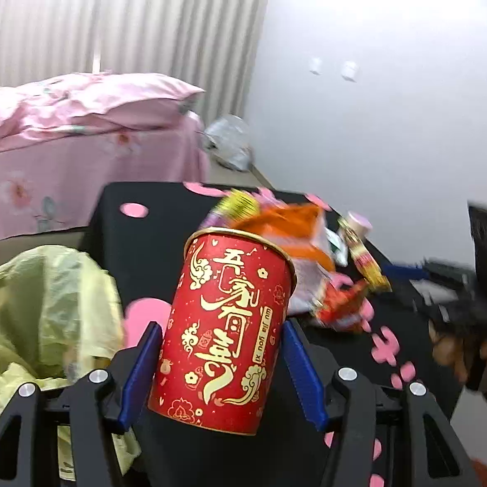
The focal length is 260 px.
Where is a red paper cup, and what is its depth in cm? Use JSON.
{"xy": [217, 358], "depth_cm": 9.5}
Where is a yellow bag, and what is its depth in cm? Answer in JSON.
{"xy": [42, 319], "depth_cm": 25.2}
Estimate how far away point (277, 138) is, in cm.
157.6
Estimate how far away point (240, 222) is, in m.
0.288
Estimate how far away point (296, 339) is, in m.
0.101
